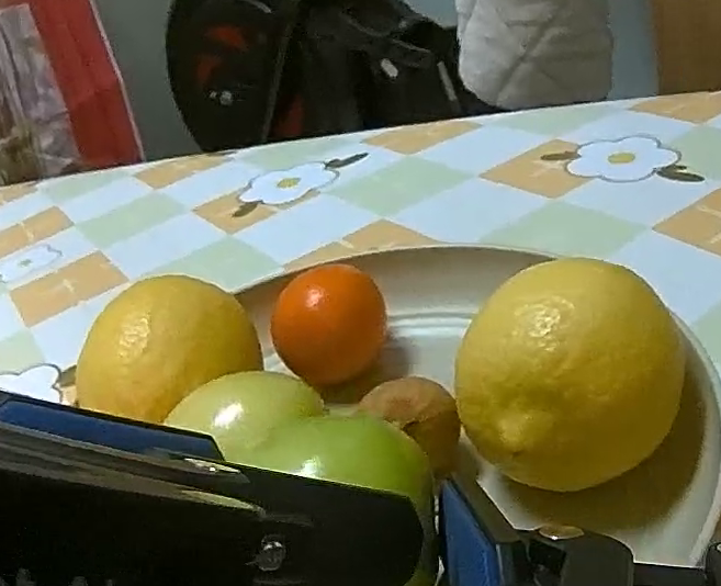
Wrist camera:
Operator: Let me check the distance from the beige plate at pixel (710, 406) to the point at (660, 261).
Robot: approx. 11.9 cm
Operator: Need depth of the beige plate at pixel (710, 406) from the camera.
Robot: approx. 18.7 cm
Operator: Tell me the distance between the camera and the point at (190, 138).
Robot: approx. 165.6 cm
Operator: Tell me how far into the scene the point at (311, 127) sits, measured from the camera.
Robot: approx. 135.1 cm
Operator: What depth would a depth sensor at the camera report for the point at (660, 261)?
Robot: approx. 29.6 cm
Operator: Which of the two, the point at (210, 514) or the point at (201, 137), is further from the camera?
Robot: the point at (201, 137)
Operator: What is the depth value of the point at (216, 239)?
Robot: approx. 40.5 cm
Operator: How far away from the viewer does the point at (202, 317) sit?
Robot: approx. 23.1 cm
